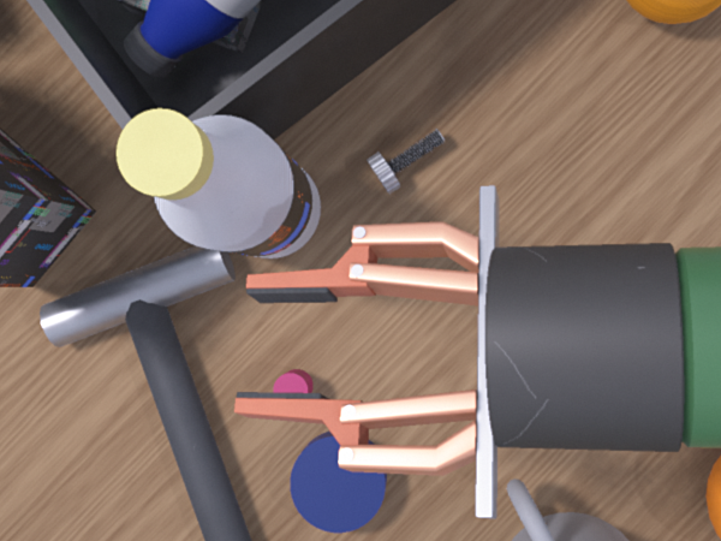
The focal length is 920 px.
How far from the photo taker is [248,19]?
53.0 centimetres

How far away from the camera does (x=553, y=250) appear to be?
12.39 inches

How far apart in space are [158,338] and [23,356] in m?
0.093

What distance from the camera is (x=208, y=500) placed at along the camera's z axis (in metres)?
0.519

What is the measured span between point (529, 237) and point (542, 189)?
2.9cm

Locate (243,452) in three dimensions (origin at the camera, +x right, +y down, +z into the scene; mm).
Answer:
(-69, 107, 544)

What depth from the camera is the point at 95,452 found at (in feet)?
1.805

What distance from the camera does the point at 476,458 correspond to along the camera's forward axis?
0.315 meters

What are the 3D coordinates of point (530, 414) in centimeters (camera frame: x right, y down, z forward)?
(5.5, 4.7, 29.9)

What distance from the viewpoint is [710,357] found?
0.281 meters

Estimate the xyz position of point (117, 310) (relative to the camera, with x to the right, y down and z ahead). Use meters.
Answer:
(-0.139, 0.023, 0.525)

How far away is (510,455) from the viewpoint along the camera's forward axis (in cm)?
53.4

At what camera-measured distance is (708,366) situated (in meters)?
0.281

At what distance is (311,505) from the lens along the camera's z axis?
1.697ft

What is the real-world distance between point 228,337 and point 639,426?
0.995 feet
